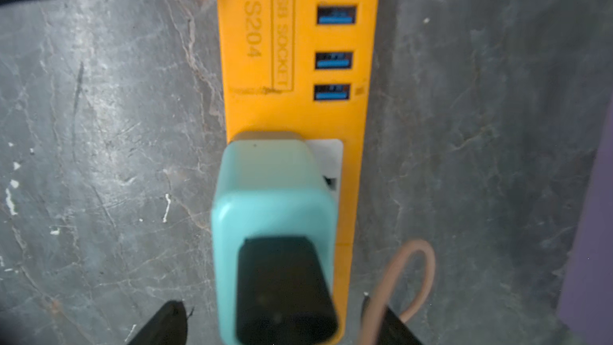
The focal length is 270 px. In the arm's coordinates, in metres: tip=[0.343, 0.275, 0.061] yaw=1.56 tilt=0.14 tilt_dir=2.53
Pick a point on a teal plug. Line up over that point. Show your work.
Teal plug: pixel (273, 211)
Spot straight below the gripper: (261, 226)
Offset right in the image ≈ -0.001 m
Offset up in the image ≈ 0.053 m
Image right, in the arm's axes = (cos(yaw), sin(yaw)) = (cos(1.56), sin(1.56)) = (0.011, 1.000)
Image up, in the arm's axes = (-sin(yaw), cos(yaw)) = (-1.000, 0.011)
Move = offset right × image right + offset up × image up = -0.001 × (0.011, 1.000) + 0.053 × (-1.000, 0.011) = (-0.053, 0.000) m
Target = tip + move = (0.343, 0.275) + (-0.053, 0.000) = (0.290, 0.275) m
Distance to move = √((-0.053)² + 0.000²) = 0.053 m
Lined up to begin with (within 0.02 m)? 0.053 ≥ 0.02, so no
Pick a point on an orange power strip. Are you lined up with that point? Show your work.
Orange power strip: pixel (295, 25)
Spot straight below the gripper: (261, 226)
Offset right in the image ≈ 0.010 m
Offset up in the image ≈ 0.087 m
Image right, in the arm's axes = (cos(yaw), sin(yaw)) = (cos(1.56), sin(1.56)) = (0.011, 1.000)
Image up, in the arm's axes = (-sin(yaw), cos(yaw)) = (-1.000, 0.011)
Move = offset right × image right + offset up × image up = 0.010 × (0.011, 1.000) + 0.087 × (-1.000, 0.011) = (-0.087, 0.011) m
Target = tip + move = (0.343, 0.275) + (-0.087, 0.011) = (0.256, 0.286) m
Distance to move = √((-0.087)² + 0.011²) = 0.088 m
Lined up (within 0.02 m)? 0.088 ≥ 0.02, so no
